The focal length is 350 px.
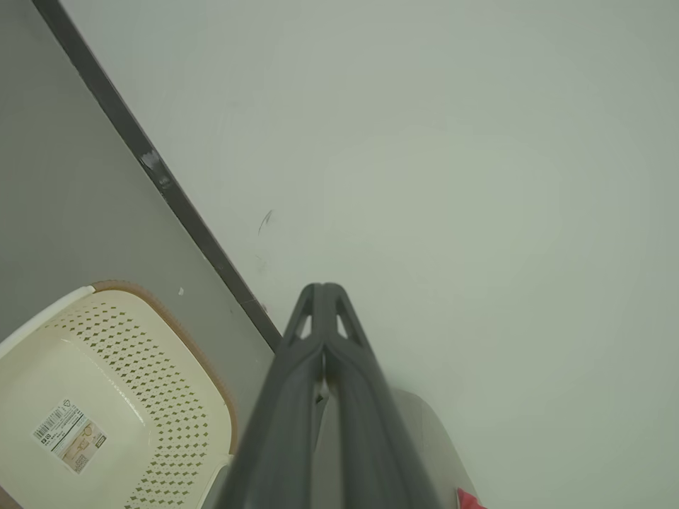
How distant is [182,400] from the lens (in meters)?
0.47

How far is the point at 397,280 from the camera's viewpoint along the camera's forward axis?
0.68m

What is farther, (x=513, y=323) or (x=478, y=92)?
(x=513, y=323)

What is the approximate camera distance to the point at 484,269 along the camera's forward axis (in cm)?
63.2

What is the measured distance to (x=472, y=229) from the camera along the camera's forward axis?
1.961ft

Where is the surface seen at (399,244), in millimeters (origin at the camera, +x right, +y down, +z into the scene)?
(111, -18, 638)

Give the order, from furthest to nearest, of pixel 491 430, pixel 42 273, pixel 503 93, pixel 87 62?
1. pixel 491 430
2. pixel 87 62
3. pixel 503 93
4. pixel 42 273

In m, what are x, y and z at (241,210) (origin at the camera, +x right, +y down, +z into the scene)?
(-0.187, -0.084, 0.661)

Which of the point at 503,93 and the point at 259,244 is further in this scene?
the point at 259,244

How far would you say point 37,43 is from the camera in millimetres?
509

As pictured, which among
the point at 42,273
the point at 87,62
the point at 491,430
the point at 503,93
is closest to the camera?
the point at 42,273

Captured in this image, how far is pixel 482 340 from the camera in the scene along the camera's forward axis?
713 millimetres

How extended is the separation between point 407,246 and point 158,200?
0.48 meters

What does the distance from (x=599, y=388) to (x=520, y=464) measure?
316mm

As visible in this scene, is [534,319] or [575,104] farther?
[534,319]

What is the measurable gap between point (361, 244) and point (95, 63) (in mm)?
564

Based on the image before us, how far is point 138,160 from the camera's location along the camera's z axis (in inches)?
24.87

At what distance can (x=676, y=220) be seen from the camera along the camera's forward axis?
20.59 inches

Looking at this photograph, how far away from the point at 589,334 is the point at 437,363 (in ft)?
0.96

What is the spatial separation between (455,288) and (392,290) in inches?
4.67

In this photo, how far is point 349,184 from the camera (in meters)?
0.60

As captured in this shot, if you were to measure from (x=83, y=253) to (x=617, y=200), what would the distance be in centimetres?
80.2

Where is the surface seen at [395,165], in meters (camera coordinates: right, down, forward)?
(0.092, -0.145, 0.565)
